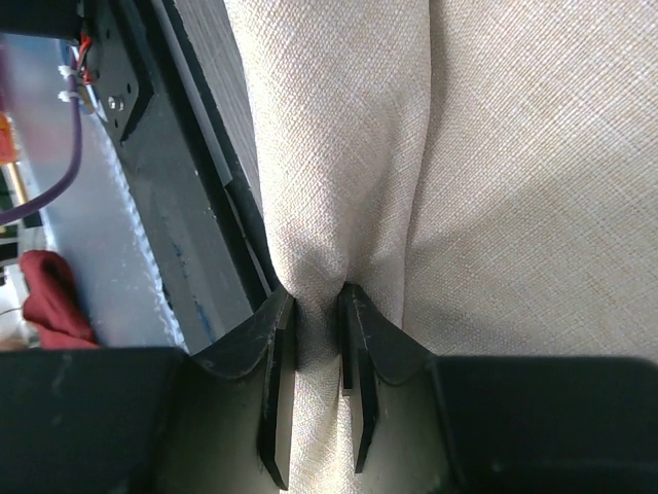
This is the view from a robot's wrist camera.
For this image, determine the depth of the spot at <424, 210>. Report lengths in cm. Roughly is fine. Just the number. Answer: 13
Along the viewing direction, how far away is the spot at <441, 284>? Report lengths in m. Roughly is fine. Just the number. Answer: 0.13
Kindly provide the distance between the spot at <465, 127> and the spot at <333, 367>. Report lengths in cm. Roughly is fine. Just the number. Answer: 9
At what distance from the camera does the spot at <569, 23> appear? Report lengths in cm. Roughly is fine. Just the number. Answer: 9
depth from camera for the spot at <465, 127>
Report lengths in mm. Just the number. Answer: 113
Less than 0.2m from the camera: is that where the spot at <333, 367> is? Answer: Yes
